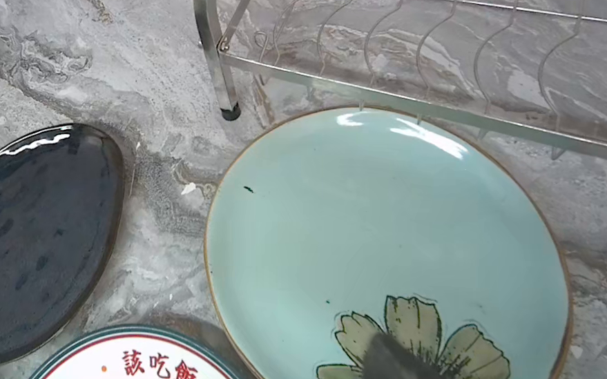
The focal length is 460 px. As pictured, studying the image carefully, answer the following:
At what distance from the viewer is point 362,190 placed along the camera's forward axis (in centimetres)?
36.7

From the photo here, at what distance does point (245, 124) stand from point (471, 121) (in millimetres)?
159

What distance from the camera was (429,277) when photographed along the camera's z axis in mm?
344

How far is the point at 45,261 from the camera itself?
343 mm

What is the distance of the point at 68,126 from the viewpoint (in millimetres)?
385

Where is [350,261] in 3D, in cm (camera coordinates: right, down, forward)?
(2.5, 4.3, 34.9)

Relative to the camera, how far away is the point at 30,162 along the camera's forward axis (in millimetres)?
372

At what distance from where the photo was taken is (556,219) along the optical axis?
0.37 metres

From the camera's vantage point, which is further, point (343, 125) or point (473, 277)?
point (343, 125)

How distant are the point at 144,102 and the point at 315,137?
161mm

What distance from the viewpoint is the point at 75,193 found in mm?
363

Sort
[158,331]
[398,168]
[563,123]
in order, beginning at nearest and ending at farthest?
[158,331]
[398,168]
[563,123]

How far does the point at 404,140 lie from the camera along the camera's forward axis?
37.2 centimetres

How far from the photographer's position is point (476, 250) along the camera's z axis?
0.35m

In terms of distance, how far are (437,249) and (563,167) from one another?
0.10m

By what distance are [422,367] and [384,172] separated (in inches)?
10.72

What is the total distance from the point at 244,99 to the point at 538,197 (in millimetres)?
210

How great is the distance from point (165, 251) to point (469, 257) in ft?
0.65

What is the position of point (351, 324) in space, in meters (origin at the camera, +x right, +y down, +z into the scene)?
(0.023, 0.075, 0.331)

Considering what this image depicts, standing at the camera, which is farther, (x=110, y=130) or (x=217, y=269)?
(x=110, y=130)

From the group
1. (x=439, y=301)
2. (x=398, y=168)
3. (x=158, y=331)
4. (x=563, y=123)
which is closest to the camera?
(x=158, y=331)

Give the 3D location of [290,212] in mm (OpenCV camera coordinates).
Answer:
(-13, 15, 362)

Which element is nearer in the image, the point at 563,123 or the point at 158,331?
the point at 158,331
